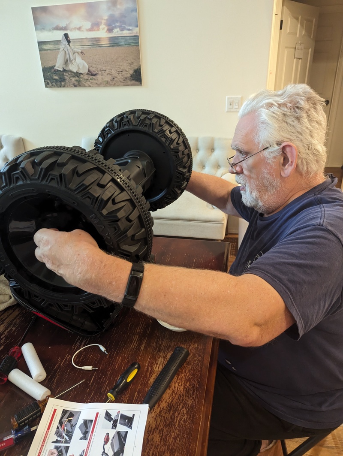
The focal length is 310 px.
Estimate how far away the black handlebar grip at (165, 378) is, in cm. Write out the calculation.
Edge pixels: (186, 348), (148, 407)
Actual size across the view ≈ 15.9 cm
Apparent size = √((186 - 148)² + (407 - 348)²) = 70 px
Distance = focal length · actual size / apparent size = 310 · 15.9 / 70 = 70.4 cm
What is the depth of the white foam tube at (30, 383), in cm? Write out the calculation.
Edge pixels: (9, 372), (46, 397)
Actual size across the view ≈ 9.8 cm
Apparent size = √((46 - 9)² + (397 - 372)²) = 45 px
Distance = focal length · actual size / apparent size = 310 · 9.8 / 45 = 67.5 cm
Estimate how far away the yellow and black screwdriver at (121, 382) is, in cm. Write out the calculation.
Edge pixels: (139, 364), (106, 401)
Actual size across the view ≈ 11.1 cm
Apparent size = √((139 - 106)² + (401 - 364)²) = 50 px
Distance = focal length · actual size / apparent size = 310 · 11.1 / 50 = 68.8 cm
